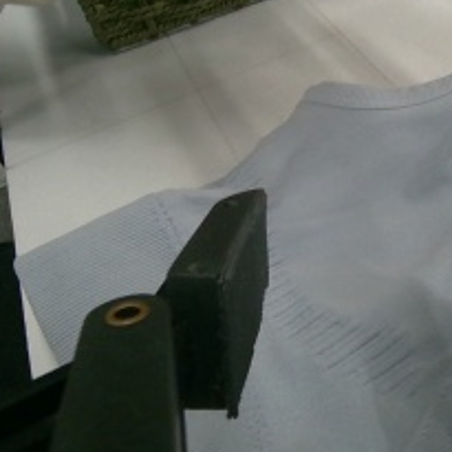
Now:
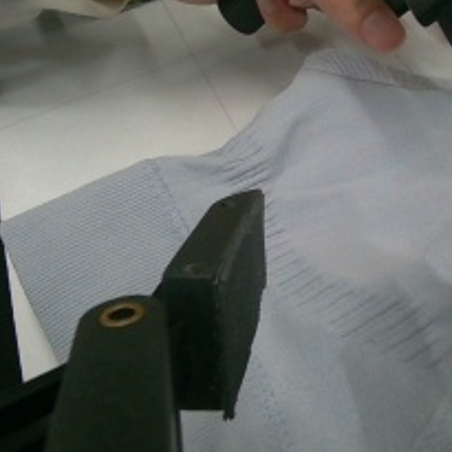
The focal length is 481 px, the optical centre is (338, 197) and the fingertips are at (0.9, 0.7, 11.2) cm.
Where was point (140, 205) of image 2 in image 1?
[146, 238]
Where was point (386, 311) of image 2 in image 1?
[370, 341]
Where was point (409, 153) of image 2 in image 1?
[401, 177]
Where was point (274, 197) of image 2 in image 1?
[273, 228]
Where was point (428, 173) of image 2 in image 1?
[419, 197]
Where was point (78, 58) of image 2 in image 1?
[87, 95]
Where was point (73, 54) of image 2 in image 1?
[83, 91]
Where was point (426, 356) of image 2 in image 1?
[405, 386]
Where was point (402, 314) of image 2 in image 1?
[384, 343]
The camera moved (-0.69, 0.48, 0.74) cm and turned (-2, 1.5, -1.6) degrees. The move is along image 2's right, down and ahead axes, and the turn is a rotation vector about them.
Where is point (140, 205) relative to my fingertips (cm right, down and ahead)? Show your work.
Same point in image 1: (146, 238)
Lens distortion: small, but the shift is too small to rely on once the turn is undone
Estimated depth ≈ 19.6 cm
Right of the camera = (x − centre x) × depth ÷ focal length = (140 − 338) × 19.6 ÷ 481 = -8.1 cm
Down from the camera = (y − centre y) × depth ÷ focal length = (205 − 197) × 19.6 ÷ 481 = 0.3 cm
From the fingertips = (right, down, depth) − fingertips = (-8.1, 0.3, 19.6) − (0.9, 0.7, 11.2) = (-9.0, -0.4, 8.4) cm
Would the fingertips close on that exact spot? no
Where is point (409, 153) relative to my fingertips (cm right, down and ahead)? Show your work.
Same point in image 1: (401, 177)
Lens distortion: small
With the camera's turn undone = (401, 177) rotated by (2, -1.5, 1.6) degrees = (389, 162)
Parallax in x = 389 − 409 = -20 px
Pixels from centre = 389 − 338 = 51 px
Depth = (focal length × move right − pixels from centre × move ahead) ÷ parallax = (481 × (-0.69) − 51 × 0.74) ÷ (-20) = (-331.89 − 37.74) ÷ (-20) = -369.63 ÷ (-20) = 18.5 cm
Right of the camera = (x − centre x) × depth ÷ focal length = (409 − 338) × 18.5 ÷ 481 = 2.7 cm
Down from the camera = (y − centre y) × depth ÷ focal length = (153 − 197) × 18.5 ÷ 481 = -1.7 cm
From the fingertips = (right, down, depth) − fingertips = (2.7, -1.7, 18.5) − (0.9, 0.7, 11.2) = (1.8, -2.4, 7.3) cm
Would the fingertips close on that exact spot? no
